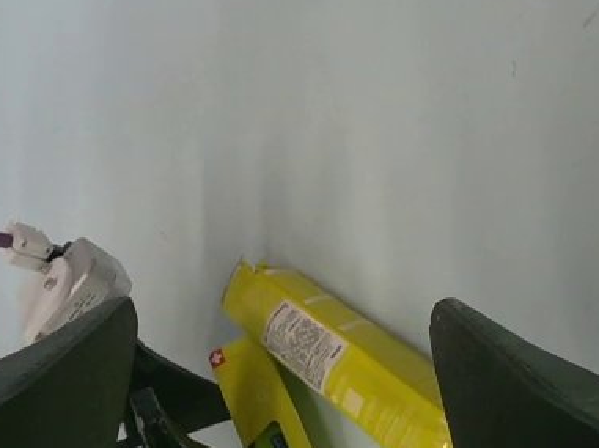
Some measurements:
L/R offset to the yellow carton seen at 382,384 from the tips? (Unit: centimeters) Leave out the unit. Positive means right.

+4.8

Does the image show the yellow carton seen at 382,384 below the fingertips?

yes

